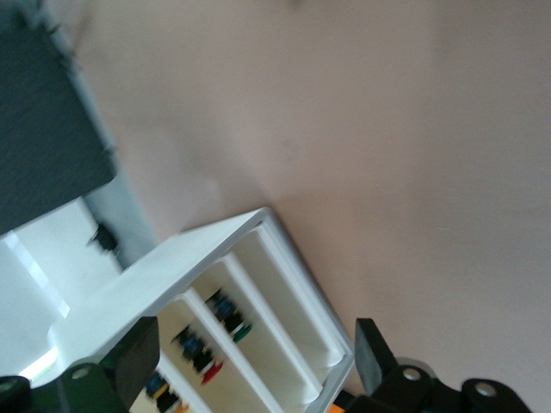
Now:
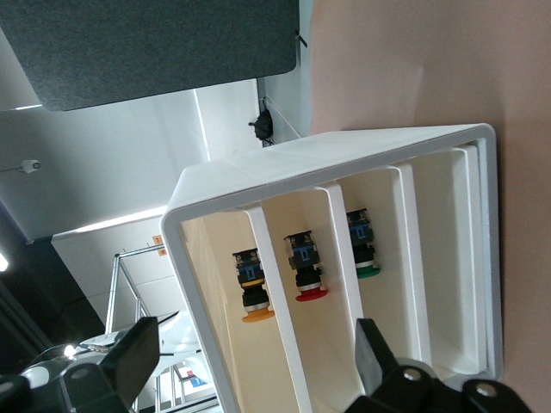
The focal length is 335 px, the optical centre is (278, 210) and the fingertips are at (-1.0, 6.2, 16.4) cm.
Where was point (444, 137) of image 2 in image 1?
[243, 226]
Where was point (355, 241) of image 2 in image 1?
[222, 316]
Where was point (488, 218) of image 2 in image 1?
[294, 261]
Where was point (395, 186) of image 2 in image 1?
[229, 268]
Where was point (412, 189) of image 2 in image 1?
[240, 266]
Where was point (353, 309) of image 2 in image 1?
[244, 367]
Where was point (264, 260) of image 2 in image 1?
[163, 367]
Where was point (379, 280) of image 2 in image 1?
[254, 332]
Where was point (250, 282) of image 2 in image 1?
[158, 392]
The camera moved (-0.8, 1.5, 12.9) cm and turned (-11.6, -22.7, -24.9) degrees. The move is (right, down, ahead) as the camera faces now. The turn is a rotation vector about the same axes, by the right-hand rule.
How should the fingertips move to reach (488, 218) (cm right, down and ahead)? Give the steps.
Same point in image 1: (294, 261)
Lens distortion: small
With the camera's turn undone = (294, 261) rotated by (11.6, 22.7, 24.9) degrees = (421, 228)
Parallax in x = 421 - 488 = -67 px
Pixels from centre = 421 - 278 = 143 px
Depth = (focal length * move right - pixels from centre * move ahead) / parallax = (335 * (-0.8) - 143 * 12.9) / (-67) = (-268 - 1844.7) / (-67) = -2112.7 / (-67) = 31.5 cm
Right of the camera ≈ 20.0 cm
Down from the camera ≈ 0.8 cm
From the fingertips = (right, down, depth) - fingertips = (20.0, 0.8, 31.5) - (-1.0, 6.2, 16.4) = (21.0, -5.4, 15.1) cm
Between the fingers? no
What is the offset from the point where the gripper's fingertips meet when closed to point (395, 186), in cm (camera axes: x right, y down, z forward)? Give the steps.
Same point in image 1: (229, 268)
Lens distortion: small
With the camera's turn undone = (229, 268) rotated by (11.6, 22.7, 24.9) degrees = (354, 204)
Parallax in x = 354 - 395 = -41 px
Pixels from centre = 354 - 278 = 76 px
Depth = (focal length * move right - pixels from centre * move ahead) / parallax = (335 * (-0.8) - 76 * 12.9) / (-41) = (-268 - 980.4) / (-41) = -1248.4 / (-41) = 30.4 cm
Right of the camera = (x - centre x) * depth / focal length = (395 - 278) * 30.4 / 335 = 10.6 cm
Down from the camera = (y - centre y) * depth / focal length = (186 - 210) * 30.4 / 335 = -2.2 cm
From the fingertips = (right, down, depth) - fingertips = (10.6, -2.2, 30.4) - (-1.0, 6.2, 16.4) = (11.6, -8.4, 14.0) cm
Between the fingers? no
